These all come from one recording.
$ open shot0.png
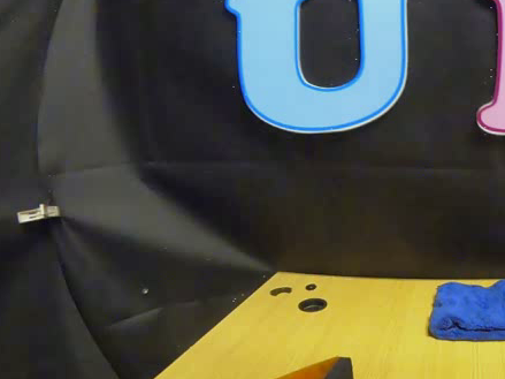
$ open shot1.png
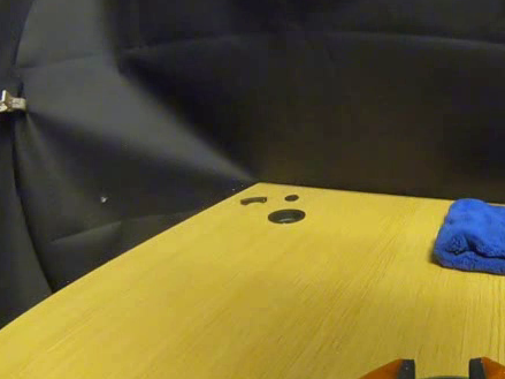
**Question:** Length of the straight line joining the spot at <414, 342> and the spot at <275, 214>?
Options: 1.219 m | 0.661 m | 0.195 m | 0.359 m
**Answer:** 0.359 m

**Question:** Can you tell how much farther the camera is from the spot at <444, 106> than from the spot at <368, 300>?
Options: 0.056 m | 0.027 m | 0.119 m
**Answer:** 0.119 m

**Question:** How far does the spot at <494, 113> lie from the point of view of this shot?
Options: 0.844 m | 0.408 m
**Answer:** 0.408 m

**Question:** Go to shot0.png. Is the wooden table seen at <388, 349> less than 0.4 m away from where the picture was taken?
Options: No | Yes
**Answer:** No

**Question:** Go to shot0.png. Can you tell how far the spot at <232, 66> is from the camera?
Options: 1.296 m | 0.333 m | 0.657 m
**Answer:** 0.657 m

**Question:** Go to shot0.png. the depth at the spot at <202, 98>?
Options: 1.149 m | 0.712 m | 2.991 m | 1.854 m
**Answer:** 0.712 m

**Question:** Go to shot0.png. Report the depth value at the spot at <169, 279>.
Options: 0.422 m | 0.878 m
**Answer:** 0.878 m

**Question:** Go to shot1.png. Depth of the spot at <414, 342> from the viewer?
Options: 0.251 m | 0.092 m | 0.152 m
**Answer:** 0.251 m

